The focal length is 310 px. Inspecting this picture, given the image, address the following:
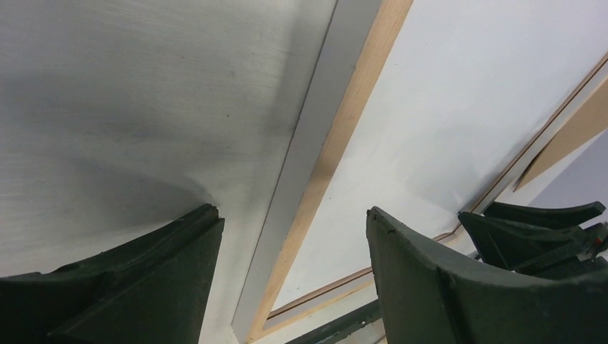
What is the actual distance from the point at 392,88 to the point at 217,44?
9.5cm

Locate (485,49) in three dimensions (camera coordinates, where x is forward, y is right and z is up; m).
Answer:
(0.181, 0.108, 0.075)

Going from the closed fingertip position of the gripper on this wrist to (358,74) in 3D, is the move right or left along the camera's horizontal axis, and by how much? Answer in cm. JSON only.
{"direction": "right", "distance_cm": 2.5}

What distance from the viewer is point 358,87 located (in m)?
0.117

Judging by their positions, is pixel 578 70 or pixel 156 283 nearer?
pixel 156 283

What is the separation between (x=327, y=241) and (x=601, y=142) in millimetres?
745

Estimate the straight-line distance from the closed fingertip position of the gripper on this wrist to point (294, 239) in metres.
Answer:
0.026

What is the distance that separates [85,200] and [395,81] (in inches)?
5.71

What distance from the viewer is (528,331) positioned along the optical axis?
0.150ft

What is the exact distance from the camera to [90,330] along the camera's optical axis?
0.202 feet

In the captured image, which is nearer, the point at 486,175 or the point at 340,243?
the point at 340,243

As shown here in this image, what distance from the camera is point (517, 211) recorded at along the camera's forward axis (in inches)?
14.99

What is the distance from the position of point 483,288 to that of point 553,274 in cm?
35.3

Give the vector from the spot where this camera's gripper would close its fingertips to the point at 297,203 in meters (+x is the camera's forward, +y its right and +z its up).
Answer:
(0.001, 0.003, 0.003)

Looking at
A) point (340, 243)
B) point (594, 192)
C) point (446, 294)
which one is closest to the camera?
point (446, 294)

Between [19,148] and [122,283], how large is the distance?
5.5cm

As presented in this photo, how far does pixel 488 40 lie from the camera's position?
0.177 meters

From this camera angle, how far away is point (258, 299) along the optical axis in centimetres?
20.1

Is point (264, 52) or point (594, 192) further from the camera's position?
point (594, 192)

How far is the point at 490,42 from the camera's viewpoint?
17.9cm

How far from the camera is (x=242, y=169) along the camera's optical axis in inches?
5.63

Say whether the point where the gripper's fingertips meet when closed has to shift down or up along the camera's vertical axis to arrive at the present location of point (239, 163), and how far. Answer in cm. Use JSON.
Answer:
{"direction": "up", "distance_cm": 2.3}

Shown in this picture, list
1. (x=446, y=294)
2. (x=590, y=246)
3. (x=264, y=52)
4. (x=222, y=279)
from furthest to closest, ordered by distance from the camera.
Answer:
(x=590, y=246) > (x=222, y=279) > (x=264, y=52) > (x=446, y=294)

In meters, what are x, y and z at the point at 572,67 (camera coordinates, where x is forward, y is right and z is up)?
(0.278, 0.245, 0.098)

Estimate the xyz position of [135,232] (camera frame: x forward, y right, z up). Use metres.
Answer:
(0.134, -0.073, -0.025)

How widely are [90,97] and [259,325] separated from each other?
0.637 ft

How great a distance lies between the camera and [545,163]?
0.488 m
